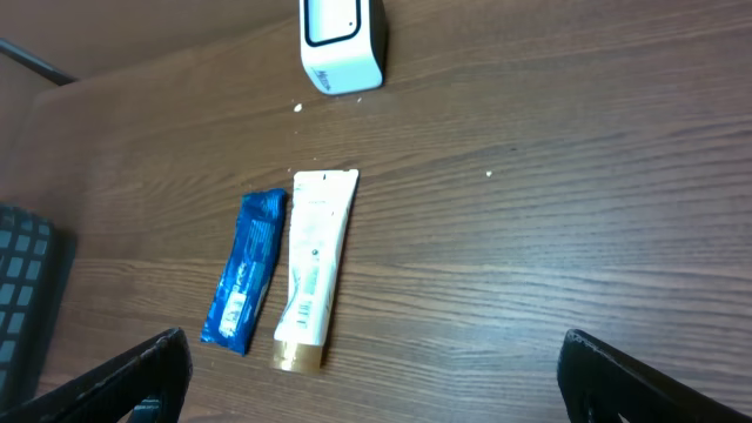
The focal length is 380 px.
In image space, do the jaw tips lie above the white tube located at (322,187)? No.
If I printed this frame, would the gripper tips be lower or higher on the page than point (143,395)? Higher.
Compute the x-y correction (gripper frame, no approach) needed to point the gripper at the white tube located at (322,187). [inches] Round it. 2 in left, then 3 in down.
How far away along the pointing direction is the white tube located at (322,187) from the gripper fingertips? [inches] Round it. 13 in.
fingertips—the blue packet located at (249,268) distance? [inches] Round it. 13 in.
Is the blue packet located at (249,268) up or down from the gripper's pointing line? Down.
